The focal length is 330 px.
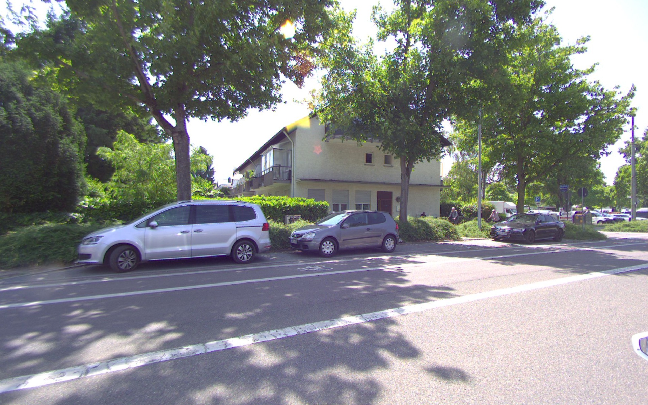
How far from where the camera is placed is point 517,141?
65.8ft

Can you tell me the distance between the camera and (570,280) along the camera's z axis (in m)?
6.63

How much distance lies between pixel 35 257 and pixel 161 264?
3144mm

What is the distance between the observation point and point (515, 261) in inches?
365

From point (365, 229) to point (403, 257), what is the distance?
5.71 ft

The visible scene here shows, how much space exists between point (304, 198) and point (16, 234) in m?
12.4

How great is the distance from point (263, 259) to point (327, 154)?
14504 millimetres

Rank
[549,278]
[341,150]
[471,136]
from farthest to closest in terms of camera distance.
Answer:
[341,150]
[471,136]
[549,278]

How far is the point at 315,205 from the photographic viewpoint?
17841 mm

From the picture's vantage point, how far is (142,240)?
808cm

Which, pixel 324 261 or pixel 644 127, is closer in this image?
pixel 324 261

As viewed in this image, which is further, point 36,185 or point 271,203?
point 271,203

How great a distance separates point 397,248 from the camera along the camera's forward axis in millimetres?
12311

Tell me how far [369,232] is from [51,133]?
12186 mm

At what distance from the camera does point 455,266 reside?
8.48 m

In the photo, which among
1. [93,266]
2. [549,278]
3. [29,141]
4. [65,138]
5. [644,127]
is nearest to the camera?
[549,278]

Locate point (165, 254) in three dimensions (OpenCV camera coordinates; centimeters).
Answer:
(-404, 119, 834)

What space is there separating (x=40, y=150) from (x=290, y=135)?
45.2 ft

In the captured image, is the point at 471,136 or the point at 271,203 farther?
the point at 471,136

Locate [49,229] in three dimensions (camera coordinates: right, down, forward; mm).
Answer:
(-7796, 668, 9348)

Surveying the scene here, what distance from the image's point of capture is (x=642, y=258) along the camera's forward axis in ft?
32.8

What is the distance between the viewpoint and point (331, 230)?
10781mm

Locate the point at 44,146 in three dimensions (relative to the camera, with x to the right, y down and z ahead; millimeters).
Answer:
(-10395, -2081, 12254)
